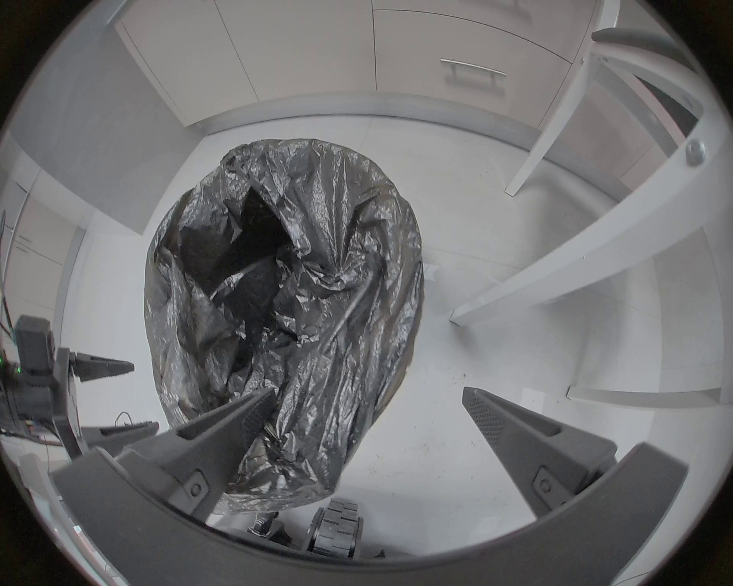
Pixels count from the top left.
Query: Is the surface at (405,142) less than 96cm out from the lens?
Result: Yes.
Query: Is the surface at (434,295) less than 23cm out from the lens?
Result: No.
Query: Is the surface at (533,278) less than 21cm out from the lens?
Result: Yes.
Query: Is the surface at (413,438) less than 20cm out from the lens?
Result: No.
Query: Is the surface at (393,410) less than 20cm out from the lens?
Result: No.
Query: Is the surface at (422,131) less than 70cm out from the lens?
Result: Yes.
Query: Where along the depth axis is the surface at (525,335), counting from the camera, in centimetres? Roughly is fine.
Result: 32cm.
